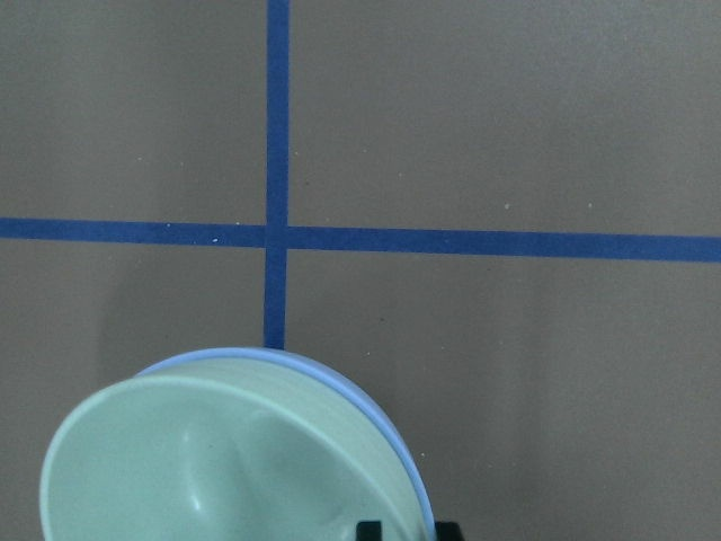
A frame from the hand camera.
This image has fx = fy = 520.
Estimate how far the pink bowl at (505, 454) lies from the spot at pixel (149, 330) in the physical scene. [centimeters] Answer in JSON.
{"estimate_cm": null}

